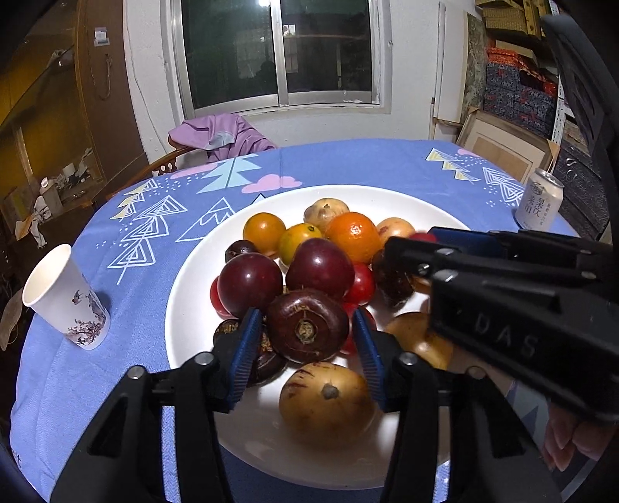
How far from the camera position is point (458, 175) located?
0.35 m

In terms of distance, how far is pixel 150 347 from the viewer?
0.15 metres

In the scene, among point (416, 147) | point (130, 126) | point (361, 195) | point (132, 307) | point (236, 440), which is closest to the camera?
point (236, 440)

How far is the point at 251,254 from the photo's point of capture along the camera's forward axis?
0.446ft

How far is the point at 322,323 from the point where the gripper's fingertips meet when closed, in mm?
22

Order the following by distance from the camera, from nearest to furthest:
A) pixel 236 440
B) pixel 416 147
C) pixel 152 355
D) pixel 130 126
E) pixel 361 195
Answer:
pixel 236 440
pixel 152 355
pixel 361 195
pixel 416 147
pixel 130 126

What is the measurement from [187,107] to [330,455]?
1.48 m

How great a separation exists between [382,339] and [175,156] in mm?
1063

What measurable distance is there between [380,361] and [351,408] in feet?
0.10

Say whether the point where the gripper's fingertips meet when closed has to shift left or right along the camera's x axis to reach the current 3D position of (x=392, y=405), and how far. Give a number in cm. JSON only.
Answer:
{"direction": "right", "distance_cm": 2.9}

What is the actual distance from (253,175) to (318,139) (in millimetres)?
962

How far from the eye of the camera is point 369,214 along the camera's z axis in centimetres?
23.8

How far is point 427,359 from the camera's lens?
0.10 m

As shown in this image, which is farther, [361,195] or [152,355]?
[361,195]

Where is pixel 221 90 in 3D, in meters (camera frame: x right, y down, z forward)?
(-0.473, -0.919, 1.033)

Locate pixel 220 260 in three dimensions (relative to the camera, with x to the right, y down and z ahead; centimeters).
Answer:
(-7.3, 0.5, 19.5)

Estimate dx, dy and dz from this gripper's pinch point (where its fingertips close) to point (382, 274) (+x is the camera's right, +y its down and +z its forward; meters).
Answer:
(0.049, -0.023, 0.014)

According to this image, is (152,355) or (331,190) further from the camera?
(331,190)

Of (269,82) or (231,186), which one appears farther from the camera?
(269,82)

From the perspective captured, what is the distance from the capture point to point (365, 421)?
0.09 m

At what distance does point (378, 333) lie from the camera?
96 millimetres

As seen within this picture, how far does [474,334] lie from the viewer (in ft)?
0.14

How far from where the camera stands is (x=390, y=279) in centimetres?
14.2

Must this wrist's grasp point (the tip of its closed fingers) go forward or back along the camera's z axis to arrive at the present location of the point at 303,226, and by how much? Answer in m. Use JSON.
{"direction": "forward", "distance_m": 0.051}

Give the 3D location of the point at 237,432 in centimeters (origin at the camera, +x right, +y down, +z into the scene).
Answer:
(-3.4, 8.7, 8.9)

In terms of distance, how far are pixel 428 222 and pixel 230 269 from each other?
0.613ft

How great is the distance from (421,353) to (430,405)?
52 mm
